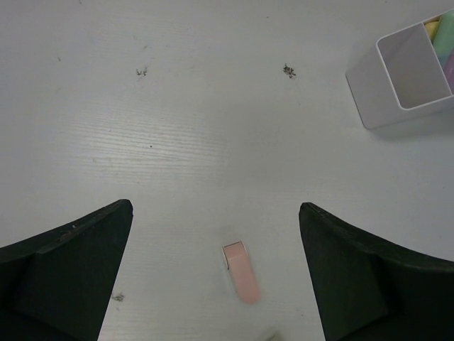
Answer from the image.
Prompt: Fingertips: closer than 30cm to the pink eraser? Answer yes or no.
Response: yes

